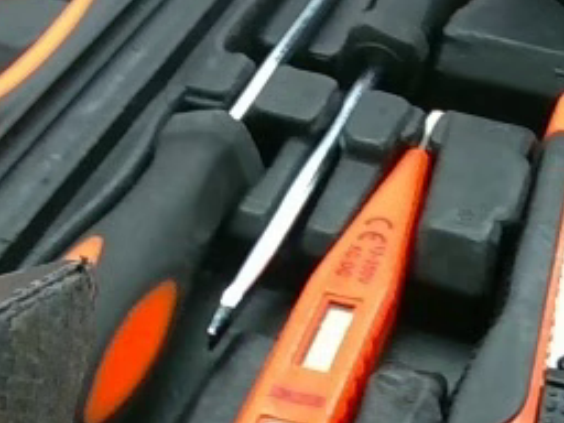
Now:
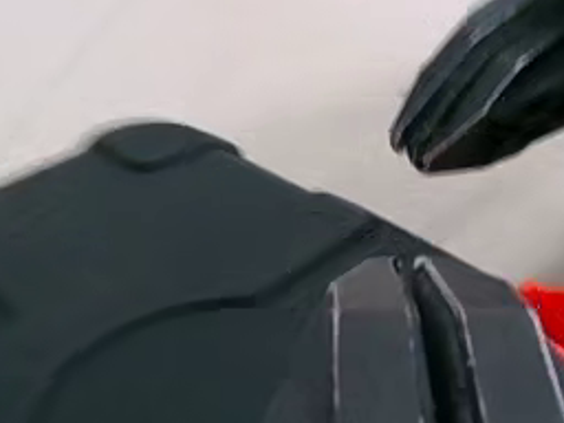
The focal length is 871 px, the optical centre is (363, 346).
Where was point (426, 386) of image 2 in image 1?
on the gripper
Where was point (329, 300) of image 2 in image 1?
on the gripper
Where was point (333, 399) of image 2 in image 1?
on the gripper
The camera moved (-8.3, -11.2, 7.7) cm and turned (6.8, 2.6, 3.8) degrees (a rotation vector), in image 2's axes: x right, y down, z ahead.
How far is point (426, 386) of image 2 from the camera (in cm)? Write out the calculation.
In image 1: it moves with the camera, so can't triangulate
Estimated depth ≈ 6.9 cm
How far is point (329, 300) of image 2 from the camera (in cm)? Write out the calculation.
In image 1: it moves with the camera, so can't triangulate
Estimated depth ≈ 7.7 cm
